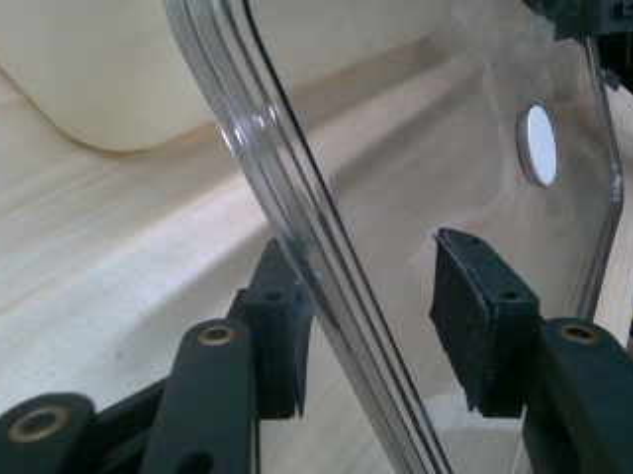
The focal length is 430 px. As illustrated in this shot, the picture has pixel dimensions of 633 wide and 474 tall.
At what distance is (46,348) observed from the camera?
12.4cm

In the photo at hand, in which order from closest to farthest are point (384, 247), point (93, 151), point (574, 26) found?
point (93, 151) < point (384, 247) < point (574, 26)

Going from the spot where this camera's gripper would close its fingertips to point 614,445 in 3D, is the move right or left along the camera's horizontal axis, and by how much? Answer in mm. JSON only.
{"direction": "right", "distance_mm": 20}

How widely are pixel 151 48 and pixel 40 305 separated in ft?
0.273

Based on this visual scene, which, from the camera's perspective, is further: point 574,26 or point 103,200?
point 574,26

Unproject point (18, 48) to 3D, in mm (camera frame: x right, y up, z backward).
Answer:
(-98, 62, -142)

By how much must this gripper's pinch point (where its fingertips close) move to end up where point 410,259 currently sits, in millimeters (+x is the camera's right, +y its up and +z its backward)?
(29, -4, -84)

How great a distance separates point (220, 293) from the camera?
15.3 cm

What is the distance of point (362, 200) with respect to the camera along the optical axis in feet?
0.656

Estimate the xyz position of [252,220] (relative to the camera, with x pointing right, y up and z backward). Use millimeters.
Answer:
(-26, 7, -174)

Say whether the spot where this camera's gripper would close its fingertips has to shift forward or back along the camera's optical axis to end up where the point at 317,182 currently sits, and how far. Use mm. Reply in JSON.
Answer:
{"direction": "back", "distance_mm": 32}

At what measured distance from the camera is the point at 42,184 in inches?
5.85

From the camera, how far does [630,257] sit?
10.87 inches

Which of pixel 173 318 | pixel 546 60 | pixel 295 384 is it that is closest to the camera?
pixel 295 384

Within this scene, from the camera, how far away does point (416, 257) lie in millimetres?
198

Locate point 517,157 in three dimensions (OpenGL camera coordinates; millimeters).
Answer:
(133, 53, -279)

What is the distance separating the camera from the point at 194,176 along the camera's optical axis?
0.175 m

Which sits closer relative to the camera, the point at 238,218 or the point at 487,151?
the point at 238,218

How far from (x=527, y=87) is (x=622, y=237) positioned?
0.412 ft

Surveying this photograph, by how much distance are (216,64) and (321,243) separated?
0.036 meters

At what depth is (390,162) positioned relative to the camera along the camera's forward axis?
0.220m

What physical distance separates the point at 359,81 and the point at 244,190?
0.098 m

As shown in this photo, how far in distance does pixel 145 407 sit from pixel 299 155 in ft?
0.160

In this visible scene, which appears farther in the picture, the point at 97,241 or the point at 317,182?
the point at 97,241

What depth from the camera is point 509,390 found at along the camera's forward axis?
0.251 ft

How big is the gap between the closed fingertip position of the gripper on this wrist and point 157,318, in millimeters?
74

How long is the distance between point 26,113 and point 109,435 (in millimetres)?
146
